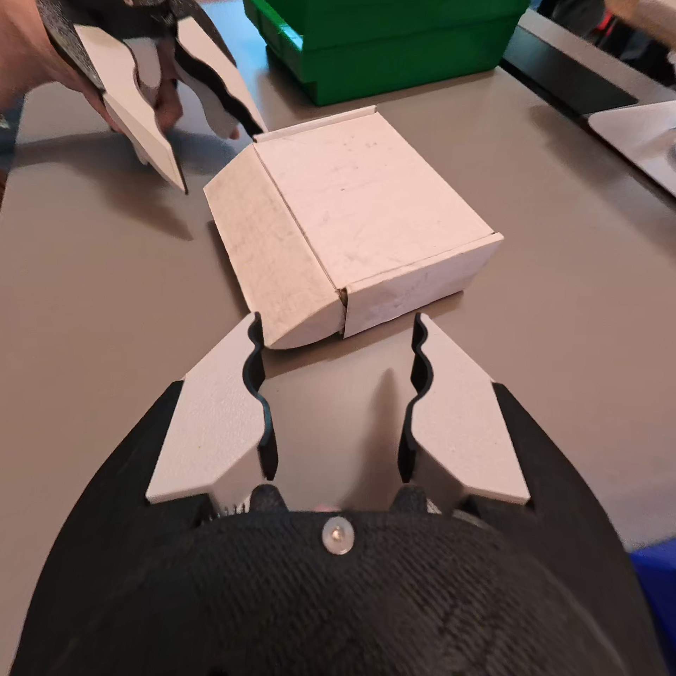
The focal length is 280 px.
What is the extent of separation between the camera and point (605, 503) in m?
0.153

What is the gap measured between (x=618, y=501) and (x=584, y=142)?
36.1cm

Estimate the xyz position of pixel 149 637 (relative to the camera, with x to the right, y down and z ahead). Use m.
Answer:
(-0.026, 0.041, 0.039)

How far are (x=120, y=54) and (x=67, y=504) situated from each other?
27.3cm

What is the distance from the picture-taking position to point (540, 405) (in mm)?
176

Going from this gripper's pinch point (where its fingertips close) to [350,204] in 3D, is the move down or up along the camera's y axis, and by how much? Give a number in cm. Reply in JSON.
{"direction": "up", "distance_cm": 7.0}

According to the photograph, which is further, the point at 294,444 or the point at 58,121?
the point at 58,121

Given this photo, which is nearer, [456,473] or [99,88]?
[456,473]

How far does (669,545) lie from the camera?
0.452 feet

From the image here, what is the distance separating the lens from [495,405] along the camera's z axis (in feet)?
0.264

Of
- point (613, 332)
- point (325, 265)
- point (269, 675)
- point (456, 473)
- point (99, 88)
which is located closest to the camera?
point (269, 675)

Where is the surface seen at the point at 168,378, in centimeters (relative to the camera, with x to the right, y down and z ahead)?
(-10.7, 2.6, 17.9)

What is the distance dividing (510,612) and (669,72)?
279.3 centimetres

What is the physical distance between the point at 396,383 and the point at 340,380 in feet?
0.118

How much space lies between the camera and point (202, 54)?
20.9 centimetres

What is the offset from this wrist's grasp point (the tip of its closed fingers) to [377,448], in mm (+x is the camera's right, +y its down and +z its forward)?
(23, 78, 11)

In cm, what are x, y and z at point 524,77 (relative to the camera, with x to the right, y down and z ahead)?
(25.1, -35.0, 38.1)

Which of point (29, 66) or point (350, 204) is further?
point (29, 66)

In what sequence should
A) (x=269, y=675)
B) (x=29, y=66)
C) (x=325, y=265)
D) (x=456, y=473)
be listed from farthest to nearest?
(x=29, y=66), (x=325, y=265), (x=456, y=473), (x=269, y=675)

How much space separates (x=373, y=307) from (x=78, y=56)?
0.236 metres

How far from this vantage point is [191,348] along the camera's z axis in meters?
0.189

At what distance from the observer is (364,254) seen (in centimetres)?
15.9

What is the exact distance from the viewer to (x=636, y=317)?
207 millimetres

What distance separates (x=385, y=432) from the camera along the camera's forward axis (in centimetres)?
16.7

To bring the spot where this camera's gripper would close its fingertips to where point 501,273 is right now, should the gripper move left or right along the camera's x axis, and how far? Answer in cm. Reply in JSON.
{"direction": "right", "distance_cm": 12.9}

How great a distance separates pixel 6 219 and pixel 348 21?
35.3 centimetres

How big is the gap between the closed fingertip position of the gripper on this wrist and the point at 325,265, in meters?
0.026
